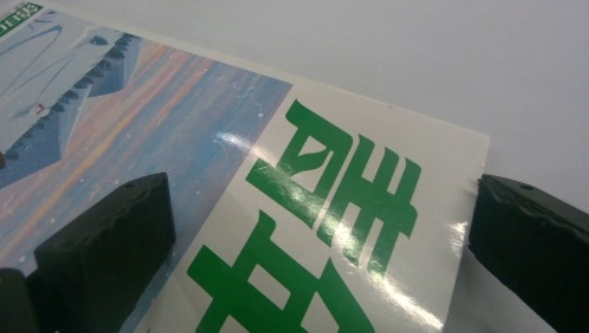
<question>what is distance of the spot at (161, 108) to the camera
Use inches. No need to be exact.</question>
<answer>Approx. 5 in</answer>
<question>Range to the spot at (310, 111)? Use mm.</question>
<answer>Approx. 115 mm</answer>
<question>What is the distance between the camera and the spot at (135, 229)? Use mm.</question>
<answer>Approx. 68 mm</answer>
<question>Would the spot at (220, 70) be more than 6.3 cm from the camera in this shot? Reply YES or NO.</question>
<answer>YES</answer>
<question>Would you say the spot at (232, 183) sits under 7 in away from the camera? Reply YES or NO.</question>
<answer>YES</answer>
